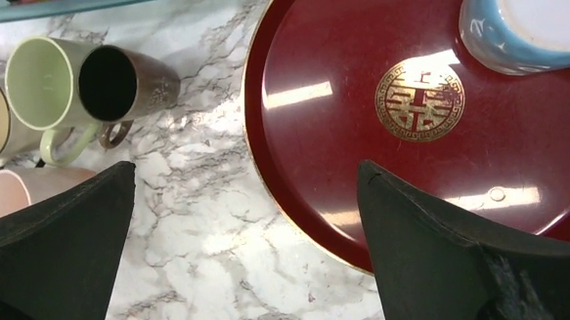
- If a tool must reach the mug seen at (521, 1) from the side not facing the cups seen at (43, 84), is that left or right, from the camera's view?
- Right.
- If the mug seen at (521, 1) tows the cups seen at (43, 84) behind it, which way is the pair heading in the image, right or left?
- Right.
